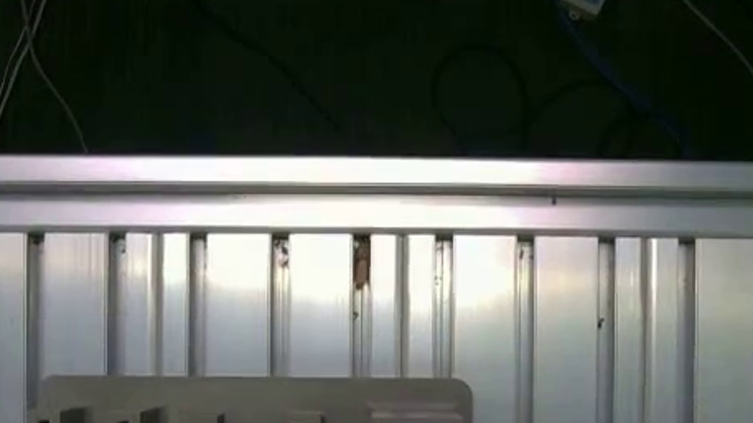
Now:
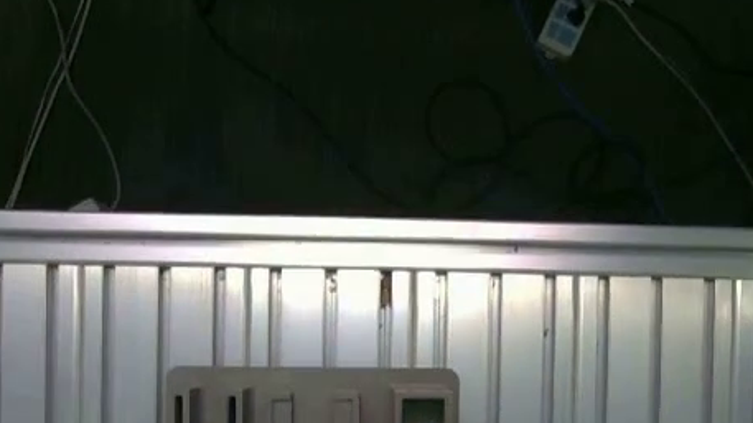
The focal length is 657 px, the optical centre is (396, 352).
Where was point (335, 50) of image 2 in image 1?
[330, 15]
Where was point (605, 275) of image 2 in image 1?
[689, 237]
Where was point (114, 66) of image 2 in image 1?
[83, 38]
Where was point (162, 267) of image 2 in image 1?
[32, 234]
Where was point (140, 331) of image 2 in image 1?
[2, 329]
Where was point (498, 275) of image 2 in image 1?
[528, 239]
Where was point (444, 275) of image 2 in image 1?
[448, 240]
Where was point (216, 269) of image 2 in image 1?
[112, 236]
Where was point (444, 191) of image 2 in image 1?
hidden
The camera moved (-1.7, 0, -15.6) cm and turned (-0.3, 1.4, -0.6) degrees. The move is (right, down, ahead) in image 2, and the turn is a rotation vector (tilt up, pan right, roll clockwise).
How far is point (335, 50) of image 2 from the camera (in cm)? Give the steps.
Same point in image 1: (330, 15)
Lens distortion: small
Corrected for the turn = (330, 15) rotated by (0.3, -1.4, 0.6) degrees = (317, 9)
Disparity in y = 9 - 50 = -41 px
Pixels from centre = 9 - 352 = -343 px
Depth = (focal length * move down - pixels from centre * move ahead) / disparity = (657 * 0 - (-343) * (-15.6)) / (-41) = (0 - 5350.8) / (-41) = -5350.8 / (-41) = 130.5 cm
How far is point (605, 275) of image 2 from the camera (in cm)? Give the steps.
Same point in image 1: (689, 237)
Lens distortion: small
Corrected for the turn = (689, 237) rotated by (0.3, -1.4, 0.6) degrees = (671, 238)
Disparity in x = 671 - 605 = 66 px
Pixels from centre = 671 - 396 = 275 px
Depth = (focal length * move right - pixels from centre * move ahead) / disparity = (657 * (-1.7) - 275 * (-15.6)) / 66 = (-1116.9 - (-4290)) / 66 = 3173.1 / 66 = 48.1 cm
